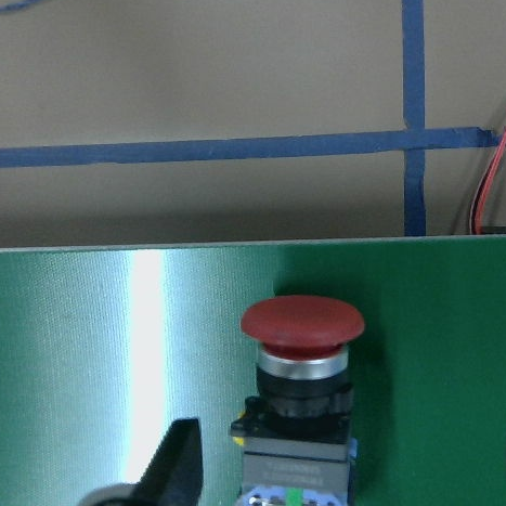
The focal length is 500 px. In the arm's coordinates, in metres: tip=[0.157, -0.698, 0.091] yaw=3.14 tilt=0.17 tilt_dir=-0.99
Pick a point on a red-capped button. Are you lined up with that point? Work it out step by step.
Red-capped button: pixel (296, 326)
Going straight down, the gripper lands at: (351, 425)
Gap right in the image ≈ -0.016 m
Gap up in the image ≈ 0.032 m
Image right, in the arm's axes = (cos(yaw), sin(yaw)) = (cos(3.14), sin(3.14)) = (-1.000, 0.002)
Image up, in the arm's axes = (-sin(yaw), cos(yaw)) = (-0.002, -1.000)
Move = gap right · image right + gap up · image up = -0.016 · (-1.000, 0.002) + 0.032 · (-0.002, -1.000) = (0.016, -0.032) m
Target = tip + move = (0.157, -0.698) + (0.016, -0.032) = (0.173, -0.730) m
Distance to move = √(0.016² + (-0.032)²) = 0.036 m
Lined up (within 0.02 m)? 0.036 ≥ 0.02, so no
